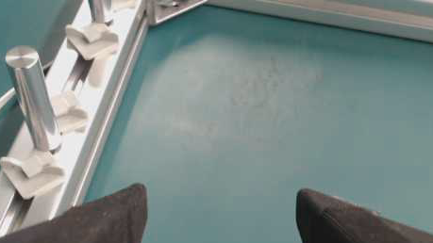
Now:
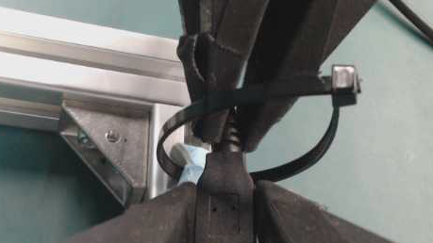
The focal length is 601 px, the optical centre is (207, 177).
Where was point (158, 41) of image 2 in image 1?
out of view
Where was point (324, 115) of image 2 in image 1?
out of view
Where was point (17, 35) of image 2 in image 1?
out of view
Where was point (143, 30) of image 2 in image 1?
out of view
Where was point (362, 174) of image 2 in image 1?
out of view
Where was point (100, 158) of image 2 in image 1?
out of view
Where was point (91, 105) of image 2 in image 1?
out of view
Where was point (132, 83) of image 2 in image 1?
out of view
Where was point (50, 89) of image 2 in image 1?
out of view
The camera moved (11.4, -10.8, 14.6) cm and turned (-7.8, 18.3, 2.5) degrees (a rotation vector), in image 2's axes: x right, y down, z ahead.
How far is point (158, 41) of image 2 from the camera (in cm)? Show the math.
In image 1: out of view, so can't triangulate
Estimated depth ≈ 22.1 cm
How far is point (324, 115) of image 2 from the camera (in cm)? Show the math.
In image 1: out of view, so can't triangulate
Estimated depth ≈ 27.0 cm
